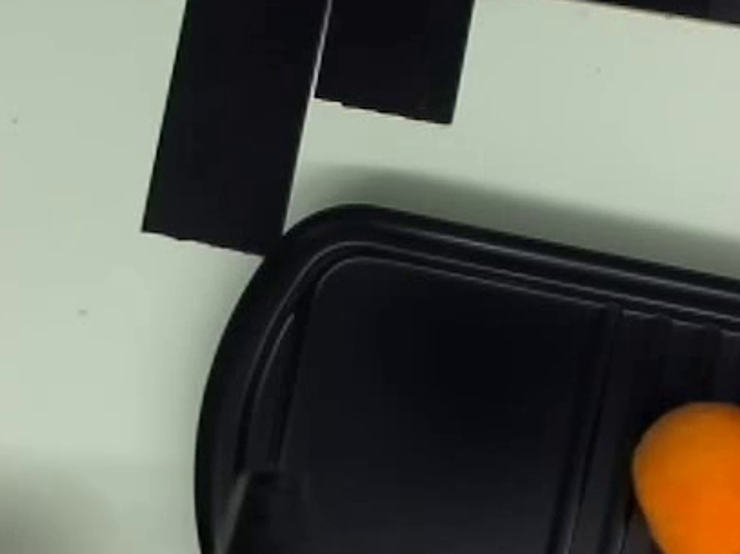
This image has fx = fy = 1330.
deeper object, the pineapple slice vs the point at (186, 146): No pineapple slice visible.
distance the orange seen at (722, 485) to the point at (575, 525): 63 mm.
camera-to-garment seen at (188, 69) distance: Not in this picture.
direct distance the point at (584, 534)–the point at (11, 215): 240 mm.
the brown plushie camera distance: Not in frame.
